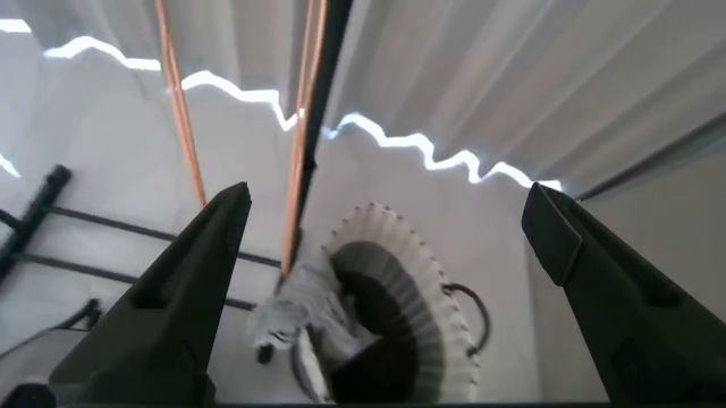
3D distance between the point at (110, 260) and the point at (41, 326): 22 cm
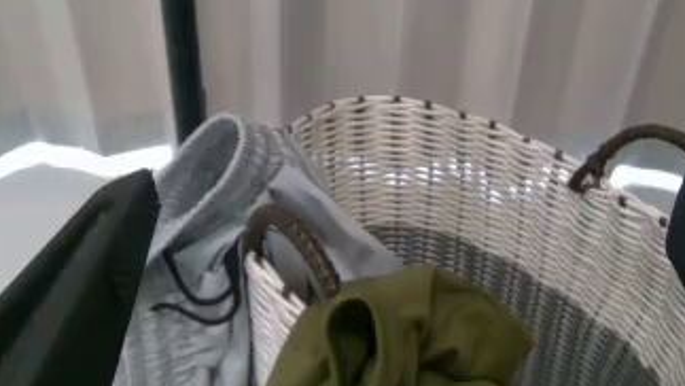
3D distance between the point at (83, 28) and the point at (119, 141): 23 cm
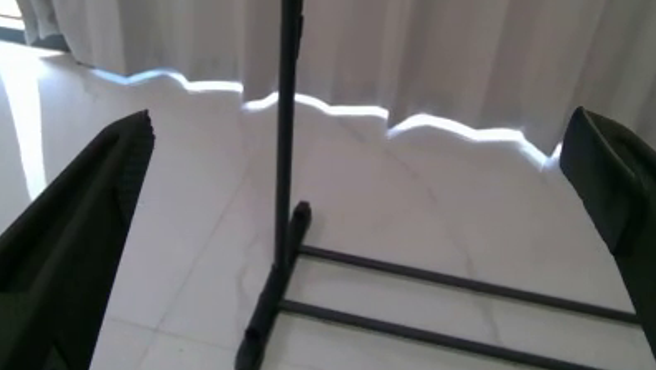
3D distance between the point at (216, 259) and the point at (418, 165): 57 cm
